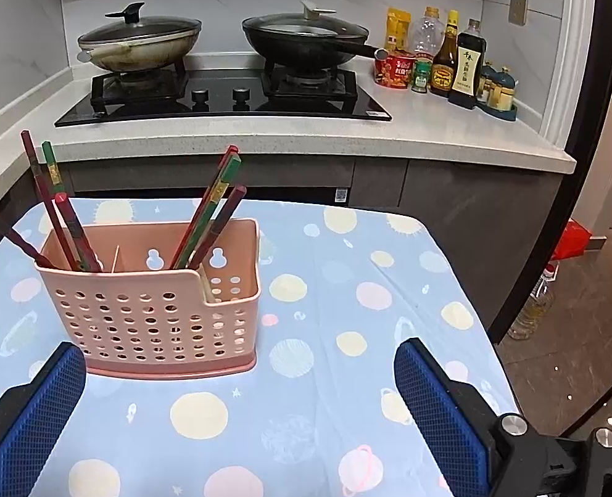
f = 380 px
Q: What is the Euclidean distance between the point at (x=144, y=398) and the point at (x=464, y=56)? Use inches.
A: 44.0
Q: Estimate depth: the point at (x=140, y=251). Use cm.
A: 32.5
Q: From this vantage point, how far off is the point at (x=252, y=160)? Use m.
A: 0.730
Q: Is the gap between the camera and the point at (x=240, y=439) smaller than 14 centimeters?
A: nope
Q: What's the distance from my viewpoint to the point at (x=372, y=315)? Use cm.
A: 45.4
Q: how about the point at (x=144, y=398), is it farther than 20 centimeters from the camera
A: yep
